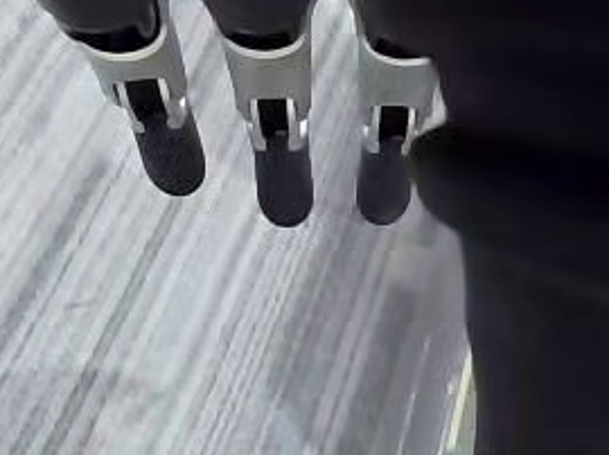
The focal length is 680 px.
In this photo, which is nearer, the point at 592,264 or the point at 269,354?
the point at 592,264

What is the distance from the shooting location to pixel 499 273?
6.0 cm

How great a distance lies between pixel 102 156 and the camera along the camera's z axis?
0.626 meters

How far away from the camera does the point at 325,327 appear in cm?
56.5

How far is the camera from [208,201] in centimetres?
61.0

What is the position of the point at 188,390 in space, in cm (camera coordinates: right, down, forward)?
(-8.8, 12.7, 53.8)

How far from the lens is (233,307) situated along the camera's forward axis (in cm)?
56.9

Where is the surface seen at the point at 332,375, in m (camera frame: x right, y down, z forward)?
(0.023, 0.120, 0.547)

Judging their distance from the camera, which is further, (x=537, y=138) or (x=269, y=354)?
(x=269, y=354)

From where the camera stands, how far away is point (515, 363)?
0.206ft

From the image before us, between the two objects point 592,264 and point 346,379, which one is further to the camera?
point 346,379

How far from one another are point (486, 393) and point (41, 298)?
0.548 m

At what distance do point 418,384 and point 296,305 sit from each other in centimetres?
12.0

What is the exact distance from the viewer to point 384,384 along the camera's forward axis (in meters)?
0.546

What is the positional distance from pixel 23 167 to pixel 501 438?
23.96 inches

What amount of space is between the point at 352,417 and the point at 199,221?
209 mm

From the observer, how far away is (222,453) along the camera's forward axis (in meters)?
0.518

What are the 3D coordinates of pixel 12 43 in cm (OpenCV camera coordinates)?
(-24.9, -15.6, 67.8)

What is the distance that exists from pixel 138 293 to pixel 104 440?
116 millimetres

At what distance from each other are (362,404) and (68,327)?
0.764ft

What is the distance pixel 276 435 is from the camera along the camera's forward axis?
52.5cm
